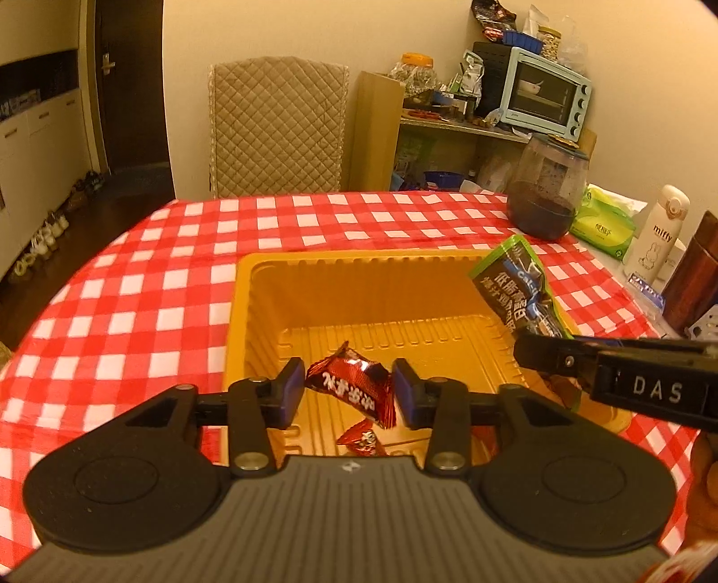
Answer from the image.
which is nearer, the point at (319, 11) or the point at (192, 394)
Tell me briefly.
The point at (192, 394) sits closer.
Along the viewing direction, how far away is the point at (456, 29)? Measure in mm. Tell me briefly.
Close to 1005 mm.
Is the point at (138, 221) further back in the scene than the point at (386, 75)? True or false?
True.
